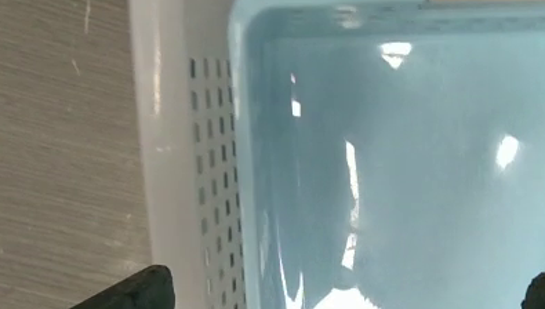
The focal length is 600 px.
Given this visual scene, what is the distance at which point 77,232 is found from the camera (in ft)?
1.112

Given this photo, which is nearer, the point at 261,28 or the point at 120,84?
the point at 261,28

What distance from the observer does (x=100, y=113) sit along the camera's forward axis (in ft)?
1.097

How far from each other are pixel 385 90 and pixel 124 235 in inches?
6.40

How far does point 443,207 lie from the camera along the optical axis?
0.313 m

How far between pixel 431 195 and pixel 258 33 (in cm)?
14.7

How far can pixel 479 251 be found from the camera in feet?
1.033

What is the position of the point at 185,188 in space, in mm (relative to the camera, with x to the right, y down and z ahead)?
(-26, 11, 193)

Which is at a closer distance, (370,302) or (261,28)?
(261,28)

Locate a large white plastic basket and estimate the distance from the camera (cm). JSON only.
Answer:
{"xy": [174, 148], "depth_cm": 19.0}

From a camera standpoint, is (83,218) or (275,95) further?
(83,218)

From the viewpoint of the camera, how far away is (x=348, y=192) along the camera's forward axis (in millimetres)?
314

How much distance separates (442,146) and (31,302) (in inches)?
9.41

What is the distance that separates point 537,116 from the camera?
1.010 ft

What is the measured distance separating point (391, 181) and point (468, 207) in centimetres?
4.6

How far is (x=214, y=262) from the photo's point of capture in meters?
0.204

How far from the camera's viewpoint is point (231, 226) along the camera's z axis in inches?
8.43

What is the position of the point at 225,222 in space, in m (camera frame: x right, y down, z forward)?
(-0.016, 0.024, 0.211)
